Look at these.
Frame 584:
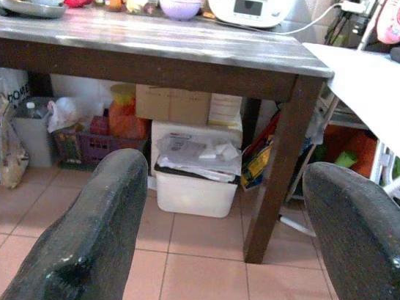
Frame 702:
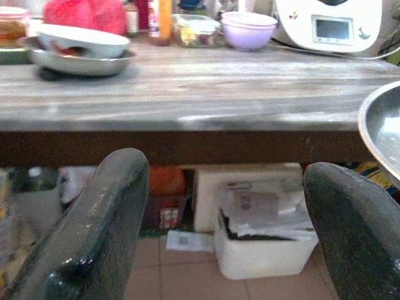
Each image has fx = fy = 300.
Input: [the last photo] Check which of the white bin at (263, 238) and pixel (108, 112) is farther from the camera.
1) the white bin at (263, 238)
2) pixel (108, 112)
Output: 1
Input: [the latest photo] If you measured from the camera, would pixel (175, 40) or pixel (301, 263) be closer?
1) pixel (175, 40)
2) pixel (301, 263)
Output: 1
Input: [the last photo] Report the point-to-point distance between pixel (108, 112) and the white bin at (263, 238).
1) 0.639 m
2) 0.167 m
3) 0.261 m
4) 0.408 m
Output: 1
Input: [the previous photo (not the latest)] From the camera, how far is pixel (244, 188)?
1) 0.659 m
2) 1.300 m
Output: 2
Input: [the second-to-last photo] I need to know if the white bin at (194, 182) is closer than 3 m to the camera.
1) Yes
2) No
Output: 1
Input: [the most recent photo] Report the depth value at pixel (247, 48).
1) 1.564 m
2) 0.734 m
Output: 2
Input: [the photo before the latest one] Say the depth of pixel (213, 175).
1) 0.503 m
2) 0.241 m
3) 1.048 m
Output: 3
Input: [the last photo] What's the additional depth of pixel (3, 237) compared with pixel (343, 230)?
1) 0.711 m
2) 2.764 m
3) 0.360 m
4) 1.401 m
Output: 1
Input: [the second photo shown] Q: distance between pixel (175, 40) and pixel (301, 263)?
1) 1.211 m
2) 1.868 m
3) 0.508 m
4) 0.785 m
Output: 4
